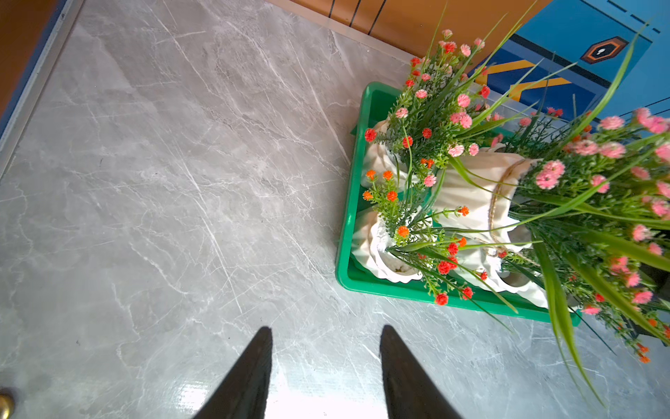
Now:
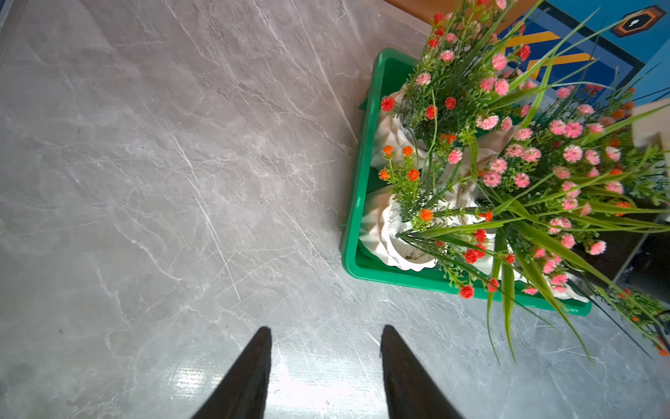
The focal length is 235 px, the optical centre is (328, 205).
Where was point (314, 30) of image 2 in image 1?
[310, 66]
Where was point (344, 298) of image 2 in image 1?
[340, 310]
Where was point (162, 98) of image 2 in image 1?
[174, 130]
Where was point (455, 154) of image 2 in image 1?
[430, 178]
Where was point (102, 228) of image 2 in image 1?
[118, 246]
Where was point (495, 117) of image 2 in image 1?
[461, 147]
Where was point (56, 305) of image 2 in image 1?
[75, 318]
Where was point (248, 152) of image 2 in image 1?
[250, 175]
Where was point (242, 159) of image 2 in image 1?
[244, 182]
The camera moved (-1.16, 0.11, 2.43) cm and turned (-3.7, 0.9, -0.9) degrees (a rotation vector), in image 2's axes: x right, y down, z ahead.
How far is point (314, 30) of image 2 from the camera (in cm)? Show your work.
In image 1: (310, 66)
Lens distortion: small, but non-square pixels can throw off triangulation
Estimated depth: about 31.7 cm
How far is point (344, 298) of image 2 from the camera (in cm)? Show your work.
In image 1: (340, 310)
Lens distortion: small, but non-square pixels can throw off triangulation
Estimated depth: about 29.9 cm
